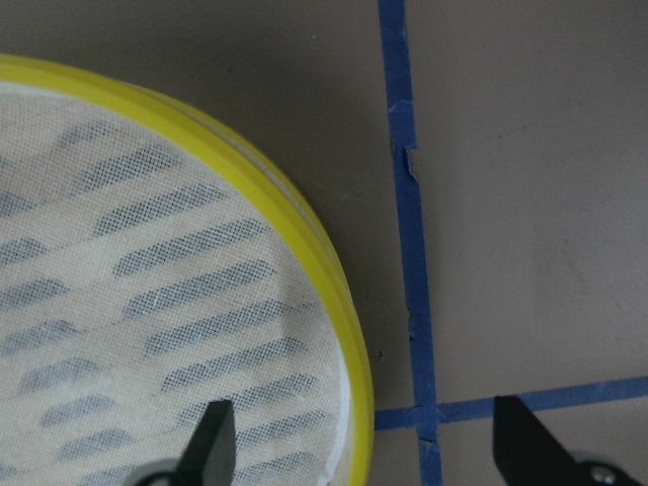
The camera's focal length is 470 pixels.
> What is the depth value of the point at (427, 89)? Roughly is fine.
7 in
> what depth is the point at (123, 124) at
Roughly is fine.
6 in
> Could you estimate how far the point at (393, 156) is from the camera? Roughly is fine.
7 in
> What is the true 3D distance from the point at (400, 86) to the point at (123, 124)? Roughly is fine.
4 in
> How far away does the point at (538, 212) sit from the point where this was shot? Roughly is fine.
8 in
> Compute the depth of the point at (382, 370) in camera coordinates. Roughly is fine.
8 in
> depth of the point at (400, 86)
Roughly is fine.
7 in
